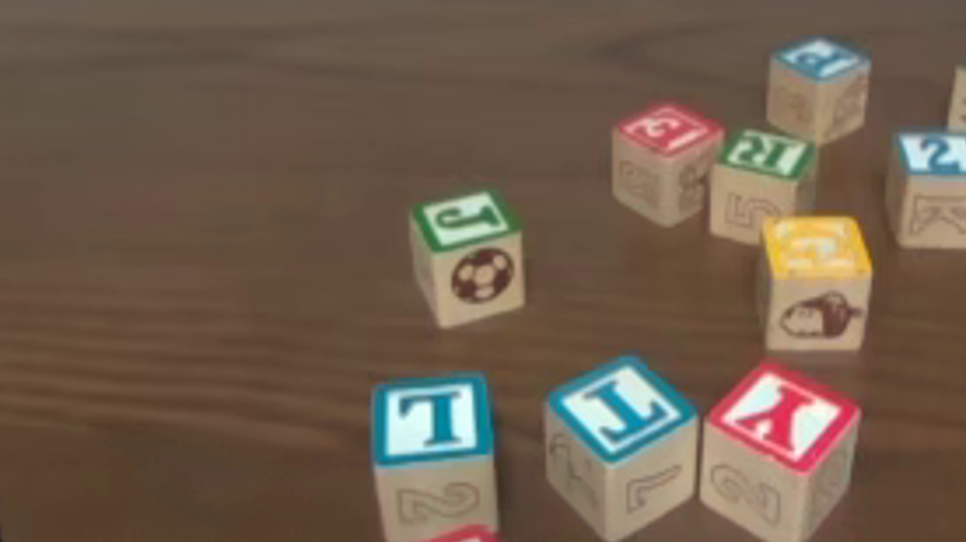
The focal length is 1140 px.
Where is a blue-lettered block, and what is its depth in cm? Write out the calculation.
Position in the image: (432, 410)
Endpoints: (376, 465), (491, 453)
Size in pixels = √((491 - 376)² + (465 - 453)²) = 116 px
Physical size ≈ 2.9 cm
Depth = focal length × physical size / size in pixels = 1140 × 2.9 / 116 = 28.5 cm
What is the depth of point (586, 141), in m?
0.47
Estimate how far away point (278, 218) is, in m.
0.43
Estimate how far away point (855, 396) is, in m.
0.34
